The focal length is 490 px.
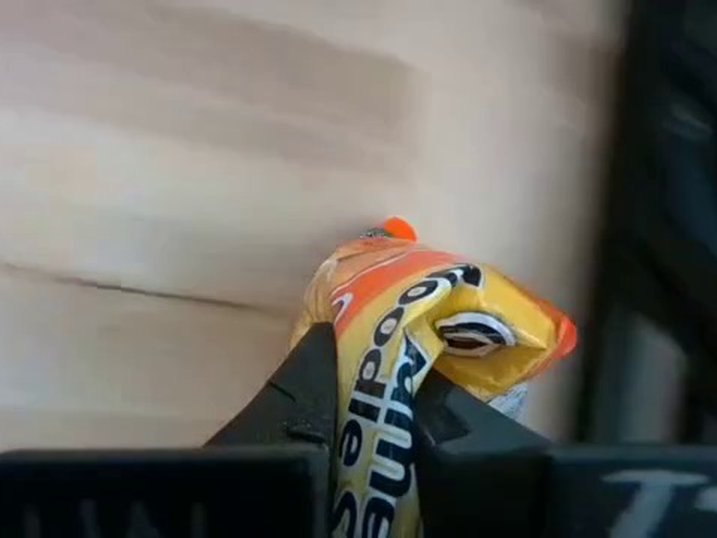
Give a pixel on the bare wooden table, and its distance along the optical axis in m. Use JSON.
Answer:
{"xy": [59, 195], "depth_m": 0.140}

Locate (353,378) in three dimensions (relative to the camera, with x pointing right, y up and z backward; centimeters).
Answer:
(-0.1, -1.7, -7.7)

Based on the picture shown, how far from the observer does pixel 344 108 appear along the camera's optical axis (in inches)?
6.60

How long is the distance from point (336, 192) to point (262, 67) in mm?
47

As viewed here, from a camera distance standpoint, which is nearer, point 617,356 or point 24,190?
point 24,190

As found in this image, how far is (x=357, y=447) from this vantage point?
7.0cm

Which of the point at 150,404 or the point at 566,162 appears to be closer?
the point at 150,404

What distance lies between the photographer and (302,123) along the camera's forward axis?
16.3 cm

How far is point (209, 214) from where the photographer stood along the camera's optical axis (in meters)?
0.157

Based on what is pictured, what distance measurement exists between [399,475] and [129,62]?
14.1 cm

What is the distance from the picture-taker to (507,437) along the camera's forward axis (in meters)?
0.064

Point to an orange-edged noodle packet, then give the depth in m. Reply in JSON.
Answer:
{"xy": [423, 366], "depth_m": 0.077}

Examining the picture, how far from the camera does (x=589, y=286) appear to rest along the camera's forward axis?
0.698 ft

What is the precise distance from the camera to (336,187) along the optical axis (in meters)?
0.170

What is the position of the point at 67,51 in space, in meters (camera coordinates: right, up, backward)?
(-0.086, 0.065, -0.137)

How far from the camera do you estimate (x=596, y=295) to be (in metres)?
0.214

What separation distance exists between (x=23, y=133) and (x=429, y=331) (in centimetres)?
13.2

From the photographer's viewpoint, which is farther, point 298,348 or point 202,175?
point 202,175
